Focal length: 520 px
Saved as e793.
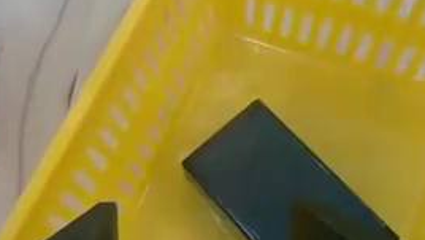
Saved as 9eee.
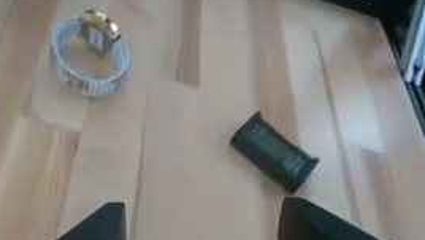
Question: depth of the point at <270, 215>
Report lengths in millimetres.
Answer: about 373 millimetres

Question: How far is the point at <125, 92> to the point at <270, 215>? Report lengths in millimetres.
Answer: about 143 millimetres

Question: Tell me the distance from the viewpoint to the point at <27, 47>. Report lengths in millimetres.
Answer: about 389 millimetres

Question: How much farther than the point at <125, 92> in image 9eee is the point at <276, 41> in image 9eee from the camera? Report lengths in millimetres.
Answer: about 129 millimetres

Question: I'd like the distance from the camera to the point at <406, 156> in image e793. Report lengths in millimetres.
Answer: about 183 millimetres

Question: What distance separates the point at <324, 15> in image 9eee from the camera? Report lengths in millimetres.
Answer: about 603 millimetres

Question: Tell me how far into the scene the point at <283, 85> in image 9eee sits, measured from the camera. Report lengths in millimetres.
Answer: about 483 millimetres

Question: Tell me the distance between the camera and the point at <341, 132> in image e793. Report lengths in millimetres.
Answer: about 187 millimetres

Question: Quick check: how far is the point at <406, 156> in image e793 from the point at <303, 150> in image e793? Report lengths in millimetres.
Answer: about 40 millimetres

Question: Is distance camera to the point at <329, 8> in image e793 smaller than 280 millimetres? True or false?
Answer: true

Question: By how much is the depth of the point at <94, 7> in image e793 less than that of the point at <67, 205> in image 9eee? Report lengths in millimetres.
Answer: 95 millimetres

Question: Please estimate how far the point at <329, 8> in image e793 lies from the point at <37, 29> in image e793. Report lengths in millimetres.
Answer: about 120 millimetres

